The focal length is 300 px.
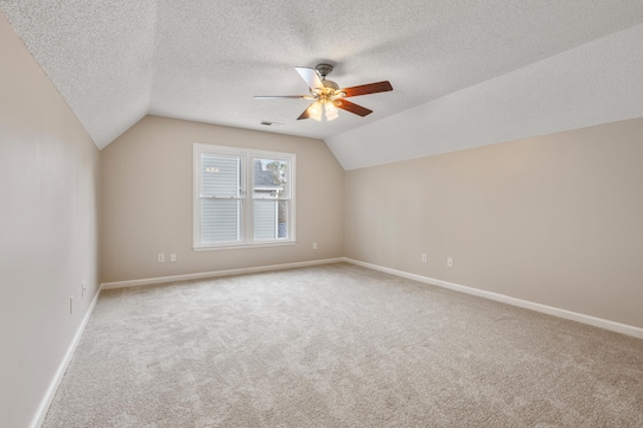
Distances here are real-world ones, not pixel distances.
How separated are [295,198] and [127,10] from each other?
13.6 ft

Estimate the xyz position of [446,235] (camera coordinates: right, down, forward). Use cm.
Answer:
(182, 31, 447)

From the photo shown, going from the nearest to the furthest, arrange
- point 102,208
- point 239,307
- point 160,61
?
point 160,61
point 239,307
point 102,208

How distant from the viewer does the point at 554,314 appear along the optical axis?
3.35 metres

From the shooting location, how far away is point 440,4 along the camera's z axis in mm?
1965

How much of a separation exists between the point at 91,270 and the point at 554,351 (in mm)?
4574

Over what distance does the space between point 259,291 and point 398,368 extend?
238 cm

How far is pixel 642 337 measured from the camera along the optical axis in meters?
2.79

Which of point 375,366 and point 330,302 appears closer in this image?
point 375,366

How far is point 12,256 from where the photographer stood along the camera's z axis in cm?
134

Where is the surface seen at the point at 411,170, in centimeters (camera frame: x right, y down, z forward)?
(146, -72, 500)

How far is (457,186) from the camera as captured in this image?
4.32 metres

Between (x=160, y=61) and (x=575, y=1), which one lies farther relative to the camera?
(x=160, y=61)

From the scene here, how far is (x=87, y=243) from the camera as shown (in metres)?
3.11

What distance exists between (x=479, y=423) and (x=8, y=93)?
2.80 m

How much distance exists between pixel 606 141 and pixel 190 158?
5.11m

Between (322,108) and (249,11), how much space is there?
1174mm

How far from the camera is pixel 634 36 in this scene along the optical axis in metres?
2.27

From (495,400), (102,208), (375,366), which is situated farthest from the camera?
(102,208)

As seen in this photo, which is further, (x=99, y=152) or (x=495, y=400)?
(x=99, y=152)

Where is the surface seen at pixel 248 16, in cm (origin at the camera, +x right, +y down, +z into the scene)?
(-50, -136, 209)

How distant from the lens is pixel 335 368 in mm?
2217

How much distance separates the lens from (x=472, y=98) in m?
3.47
